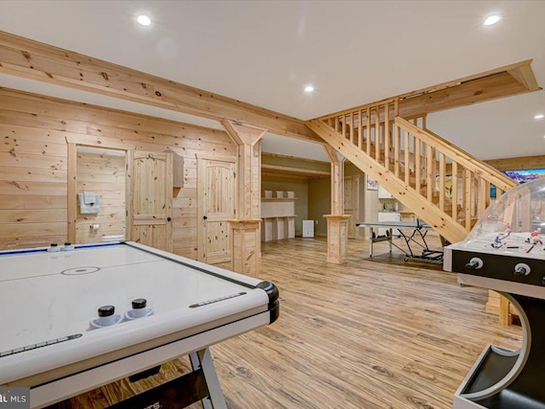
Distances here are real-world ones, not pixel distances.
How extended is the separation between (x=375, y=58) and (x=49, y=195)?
4136 millimetres

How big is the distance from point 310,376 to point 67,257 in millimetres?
1802

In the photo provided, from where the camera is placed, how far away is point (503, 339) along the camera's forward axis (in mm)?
2346

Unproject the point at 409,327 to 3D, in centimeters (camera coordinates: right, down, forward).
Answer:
(124, 111, 263)

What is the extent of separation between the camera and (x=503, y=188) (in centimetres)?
293

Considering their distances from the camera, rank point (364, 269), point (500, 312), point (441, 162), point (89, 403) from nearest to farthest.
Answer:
point (89, 403) < point (500, 312) < point (441, 162) < point (364, 269)

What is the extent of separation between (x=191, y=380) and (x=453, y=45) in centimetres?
312

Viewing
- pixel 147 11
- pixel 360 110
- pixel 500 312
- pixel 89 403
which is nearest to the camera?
pixel 89 403

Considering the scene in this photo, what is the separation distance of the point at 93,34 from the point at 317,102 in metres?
2.68

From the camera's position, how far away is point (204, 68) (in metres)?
2.94

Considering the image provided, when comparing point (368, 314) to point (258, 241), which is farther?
point (258, 241)

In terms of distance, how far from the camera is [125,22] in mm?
2176

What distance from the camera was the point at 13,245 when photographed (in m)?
3.16

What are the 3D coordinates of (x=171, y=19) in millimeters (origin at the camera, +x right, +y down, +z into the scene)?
(-750, -1377, 2150)

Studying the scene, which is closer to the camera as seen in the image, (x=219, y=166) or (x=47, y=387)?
(x=47, y=387)

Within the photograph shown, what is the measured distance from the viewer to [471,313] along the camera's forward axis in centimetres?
294

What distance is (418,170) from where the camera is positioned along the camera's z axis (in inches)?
144

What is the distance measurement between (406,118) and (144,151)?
399cm

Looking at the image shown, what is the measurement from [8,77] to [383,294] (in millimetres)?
4941

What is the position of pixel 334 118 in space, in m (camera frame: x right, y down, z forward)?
(1.00, -1.39, 4.69)

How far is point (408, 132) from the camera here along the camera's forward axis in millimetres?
3769

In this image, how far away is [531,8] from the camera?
6.71ft

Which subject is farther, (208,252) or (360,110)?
(208,252)
